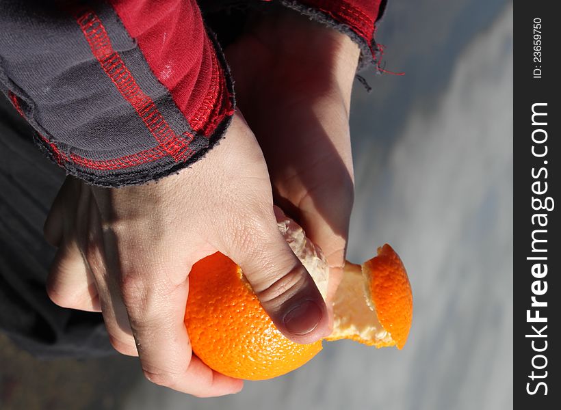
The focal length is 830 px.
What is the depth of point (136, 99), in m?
0.297
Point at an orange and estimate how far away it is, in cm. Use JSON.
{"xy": [256, 335], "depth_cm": 36.3}
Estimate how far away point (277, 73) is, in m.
0.473
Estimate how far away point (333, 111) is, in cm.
45.5
